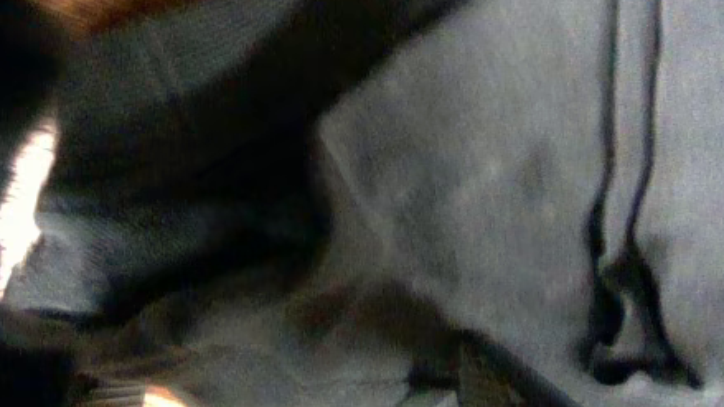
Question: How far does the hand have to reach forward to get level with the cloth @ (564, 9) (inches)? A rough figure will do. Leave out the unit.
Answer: 1

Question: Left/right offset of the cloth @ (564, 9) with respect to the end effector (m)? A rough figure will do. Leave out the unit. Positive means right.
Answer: 0.05

